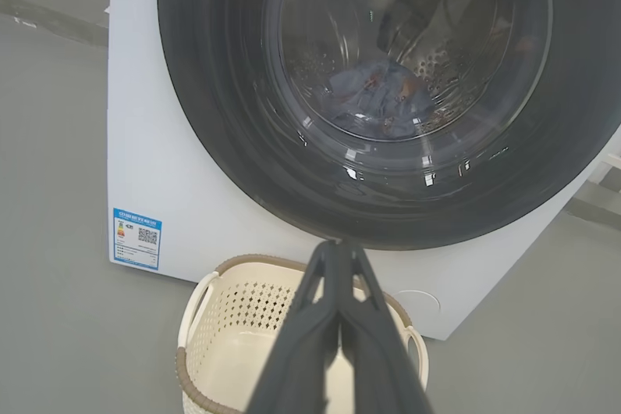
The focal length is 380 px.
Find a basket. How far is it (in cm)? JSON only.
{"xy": [243, 294], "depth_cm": 52.0}
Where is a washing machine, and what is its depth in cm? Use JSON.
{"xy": [278, 99], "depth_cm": 42.1}
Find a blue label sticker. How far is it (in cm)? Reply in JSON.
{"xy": [136, 228], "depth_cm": 51.3}
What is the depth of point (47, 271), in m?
0.513
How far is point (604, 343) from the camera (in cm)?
82.4
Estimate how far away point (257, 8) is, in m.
0.370
